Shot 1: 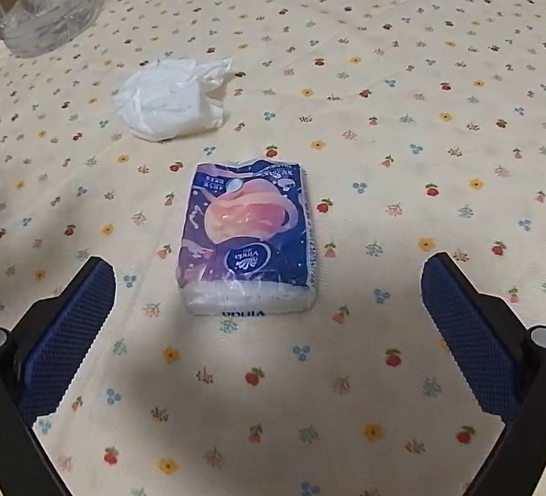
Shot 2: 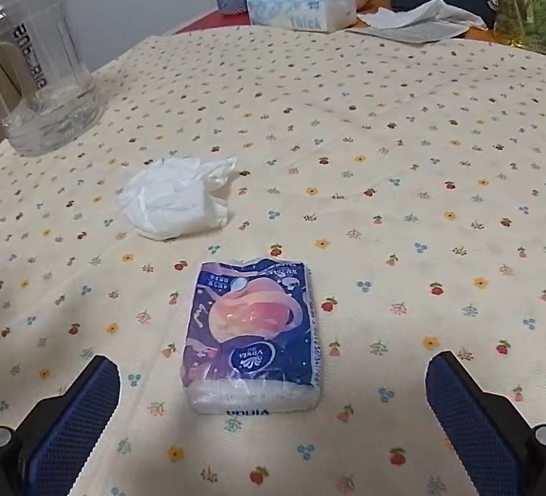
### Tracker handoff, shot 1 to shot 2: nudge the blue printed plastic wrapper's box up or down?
down

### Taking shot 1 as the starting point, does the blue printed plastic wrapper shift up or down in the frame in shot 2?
down

